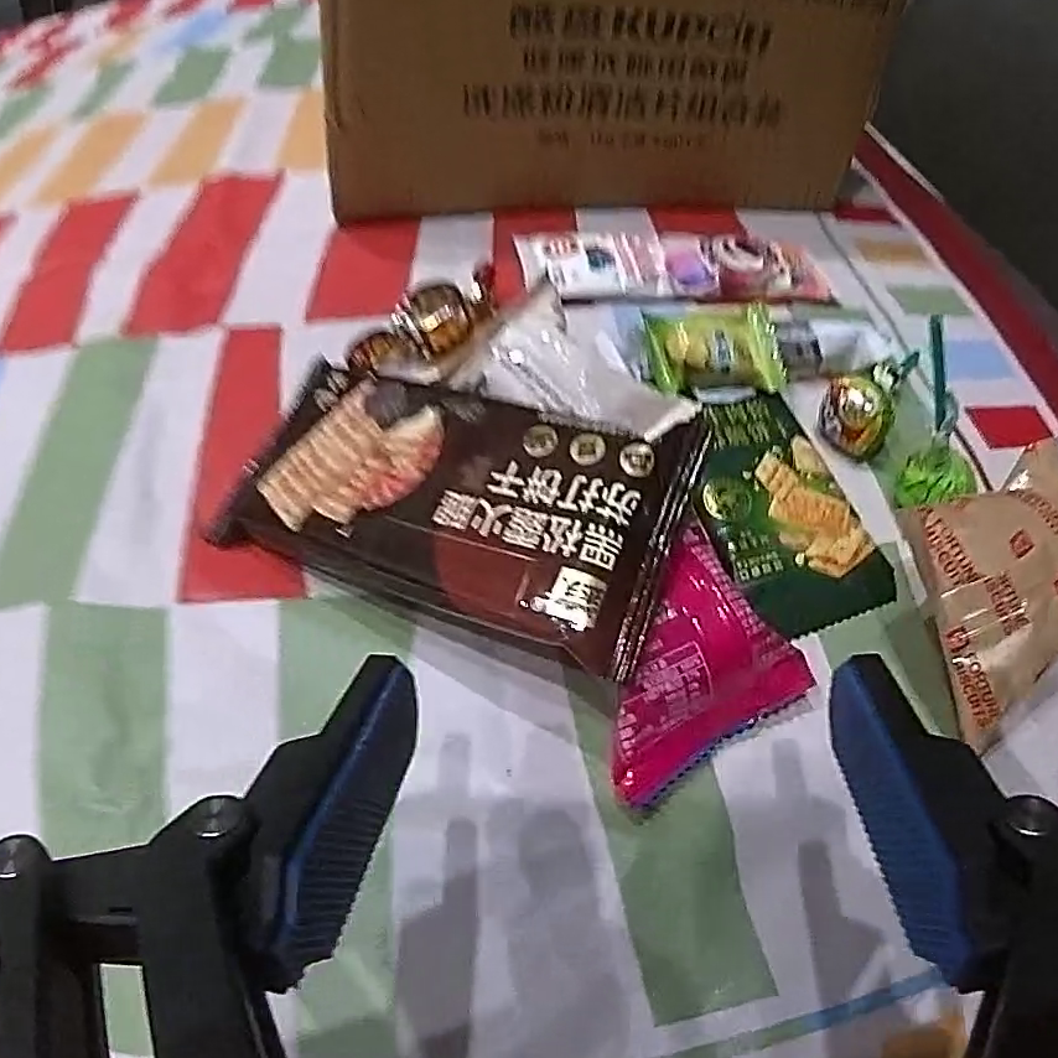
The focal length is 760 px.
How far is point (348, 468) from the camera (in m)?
0.18
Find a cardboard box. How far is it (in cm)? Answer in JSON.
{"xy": [540, 22], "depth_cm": 24.0}
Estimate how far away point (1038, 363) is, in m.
0.30
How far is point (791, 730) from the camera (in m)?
0.18
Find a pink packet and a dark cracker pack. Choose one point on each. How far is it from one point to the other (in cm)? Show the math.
Pink packet: pixel (711, 670), depth ~ 16.0 cm
Dark cracker pack: pixel (525, 525), depth ~ 16.0 cm
Difference across the image ~ 5.1 cm
Depth difference = 16.0 - 16.0 = 0.0 cm
Total distance = sqrt(difference across the image**2 + depth difference**2) = sqrt(5.1**2 + 0.0**2) = 5.1 cm
